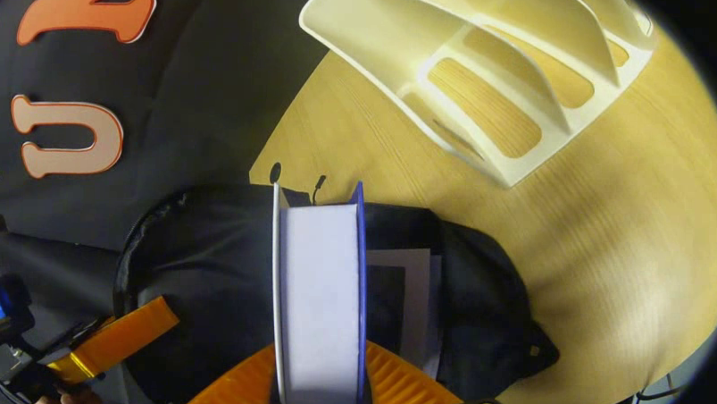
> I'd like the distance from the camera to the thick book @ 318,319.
The range from the camera to the thick book @ 318,319 is 10.2 centimeters.
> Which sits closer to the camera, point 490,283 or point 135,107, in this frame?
Looking at point 490,283 and point 135,107, what sits nearer the lens is point 490,283.
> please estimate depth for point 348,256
The range from the camera to point 348,256 is 10.9 centimeters.
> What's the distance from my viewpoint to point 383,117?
Point 383,117 sits 39.3 centimeters from the camera.
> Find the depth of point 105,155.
The distance from the camera to point 105,155 is 49.0 centimeters.
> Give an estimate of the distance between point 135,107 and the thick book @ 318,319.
Straight-line distance, point 135,107 to the thick book @ 318,319: 62.7 centimeters.
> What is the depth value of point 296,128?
The camera's distance to point 296,128 comes out to 60.6 centimeters.
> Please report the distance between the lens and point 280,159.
The estimated depth of point 280,159 from the camera is 64.2 centimeters.
